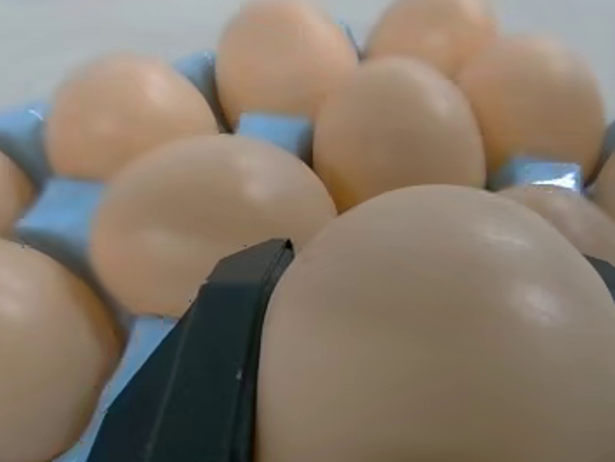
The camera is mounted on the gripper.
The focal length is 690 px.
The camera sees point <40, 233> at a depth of 5.0 in.
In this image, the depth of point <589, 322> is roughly 2.5 in.
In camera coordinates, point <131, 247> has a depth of 4.5 in.
